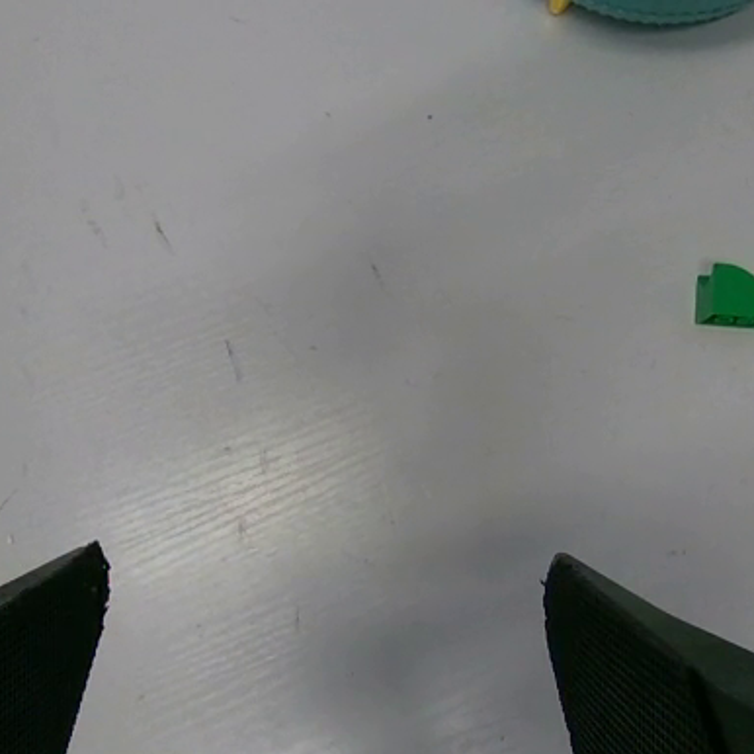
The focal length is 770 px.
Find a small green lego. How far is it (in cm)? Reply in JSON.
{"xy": [733, 297], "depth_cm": 27.5}
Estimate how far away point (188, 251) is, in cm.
29.8
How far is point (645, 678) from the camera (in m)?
0.098
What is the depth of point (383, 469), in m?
0.289
